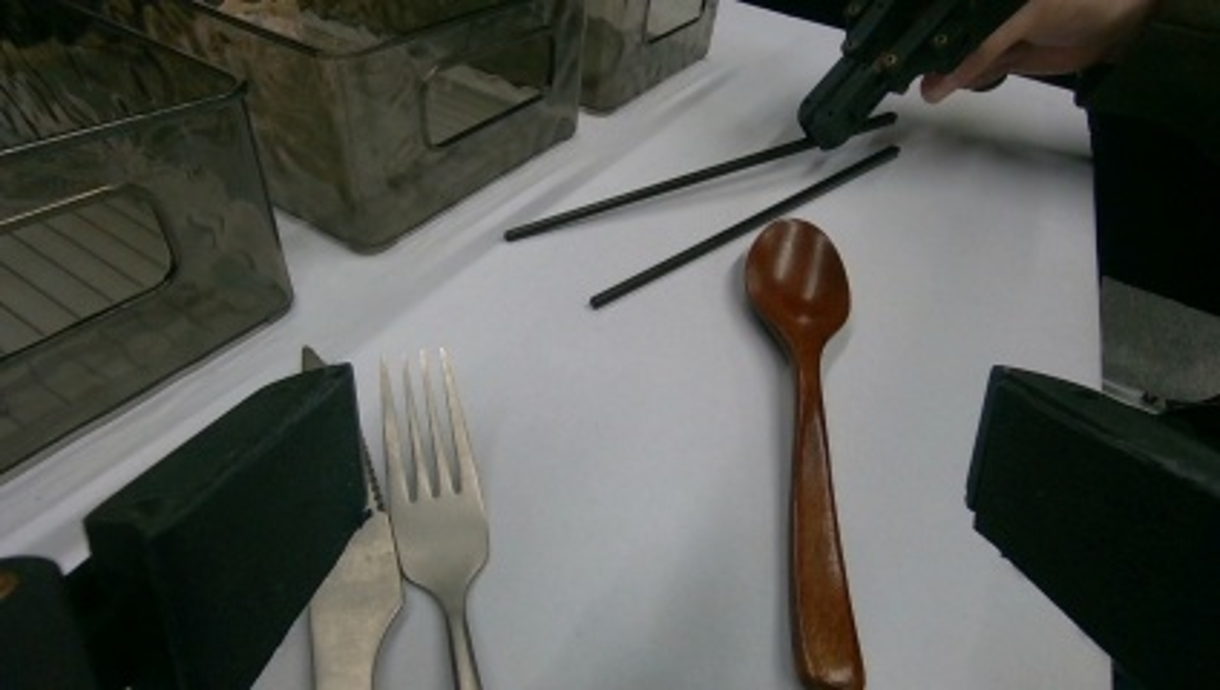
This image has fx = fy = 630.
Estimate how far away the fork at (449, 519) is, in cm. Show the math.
Real size ~ 2.3 cm
Edge pixels: (396, 529), (484, 514)
Size in the image = sqrt((484 - 396)**2 + (529 - 514)**2) = 89 px
Distance = focal length * real size / size in the image = 630 * 2.3 / 89 = 16.3 cm
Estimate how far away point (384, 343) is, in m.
0.211
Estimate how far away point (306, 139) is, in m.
0.218
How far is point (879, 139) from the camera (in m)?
0.377
